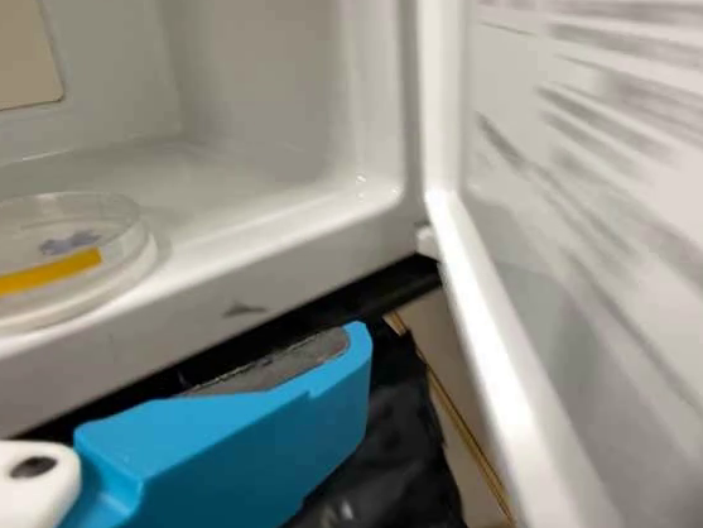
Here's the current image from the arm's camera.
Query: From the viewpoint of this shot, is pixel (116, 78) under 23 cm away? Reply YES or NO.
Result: NO.
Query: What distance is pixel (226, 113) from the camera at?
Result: Approx. 37.3 cm.
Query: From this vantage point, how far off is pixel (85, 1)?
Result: Approx. 36.7 cm.
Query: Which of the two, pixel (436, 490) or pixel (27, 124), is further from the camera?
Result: Pixel (27, 124).
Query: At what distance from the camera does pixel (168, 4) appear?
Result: Approx. 37.6 cm.
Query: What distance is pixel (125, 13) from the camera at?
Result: Approx. 38.0 cm.
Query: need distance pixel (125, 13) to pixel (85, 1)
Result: Approx. 2.5 cm.
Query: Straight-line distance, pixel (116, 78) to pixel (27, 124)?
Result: Approx. 6.5 cm.
